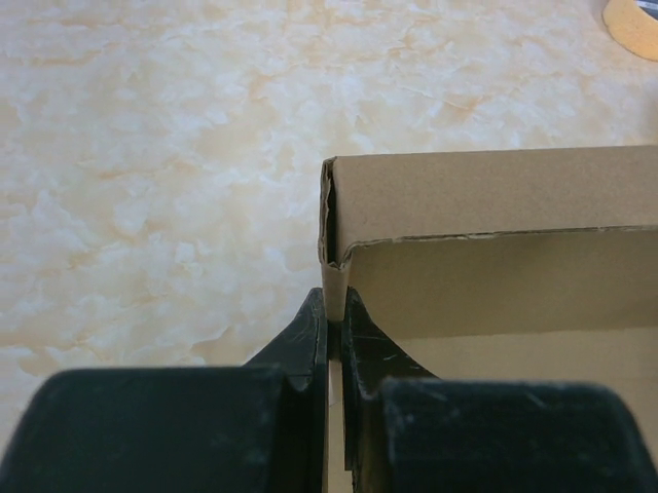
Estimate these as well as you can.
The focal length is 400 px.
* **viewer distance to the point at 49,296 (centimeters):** 27.0
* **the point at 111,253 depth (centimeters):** 28.8
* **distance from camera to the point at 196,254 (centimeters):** 29.6
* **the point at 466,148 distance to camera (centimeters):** 37.3
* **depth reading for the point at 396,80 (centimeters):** 39.7
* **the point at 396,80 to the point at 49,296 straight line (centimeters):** 34.8
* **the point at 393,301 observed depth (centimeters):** 16.7
